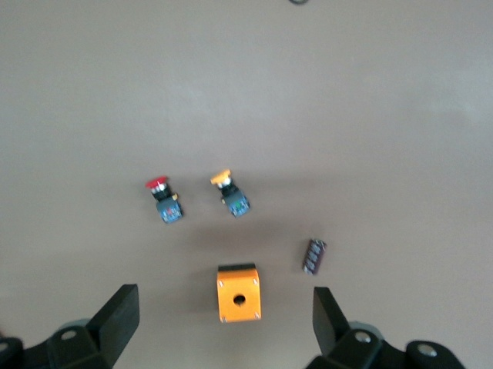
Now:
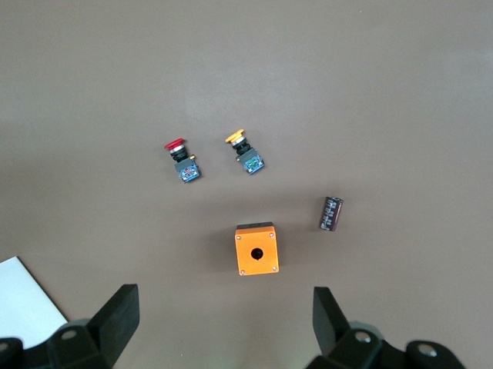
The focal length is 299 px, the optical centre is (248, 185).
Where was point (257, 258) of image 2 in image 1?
[239, 305]
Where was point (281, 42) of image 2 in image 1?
[272, 83]
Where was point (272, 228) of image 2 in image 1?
[255, 273]
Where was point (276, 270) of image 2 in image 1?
[259, 317]
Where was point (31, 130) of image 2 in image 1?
out of view
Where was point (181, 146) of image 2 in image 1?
[163, 184]
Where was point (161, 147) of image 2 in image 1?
[141, 185]
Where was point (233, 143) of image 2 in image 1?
[218, 184]
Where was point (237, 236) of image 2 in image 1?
[219, 281]
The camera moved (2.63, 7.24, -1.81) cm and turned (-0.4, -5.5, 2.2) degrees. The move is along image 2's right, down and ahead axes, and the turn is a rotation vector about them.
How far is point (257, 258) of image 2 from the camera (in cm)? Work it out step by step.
Match in image 1: (239, 305)
Lens distortion: small
With the camera's turn undone = (239, 305) rotated by (0.4, 5.5, -2.2) degrees = (272, 303)
Disparity in y = 303 − 258 = 45 px
Pixels from centre = 303 − 185 = 118 px
Depth = (focal length × move down − pixels from centre × move ahead) / disparity = (299 × 7.24 − 118 × (-1.81)) / 45 = (2164.76 − (-213.58)) / 45 = 2378.34 / 45 = 52.9 cm
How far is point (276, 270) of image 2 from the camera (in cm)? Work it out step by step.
Match in image 1: (259, 317)
Lens distortion: small
With the camera's turn undone = (259, 317) rotated by (0.4, 5.5, -2.2) degrees = (293, 315)
Disparity in y = 315 − 270 = 45 px
Pixels from centre = 315 − 185 = 130 px
Depth = (focal length × move down − pixels from centre × move ahead) / disparity = (299 × 7.24 − 130 × (-1.81)) / 45 = (2164.76 − (-235.3)) / 45 = 2400.06 / 45 = 53.3 cm
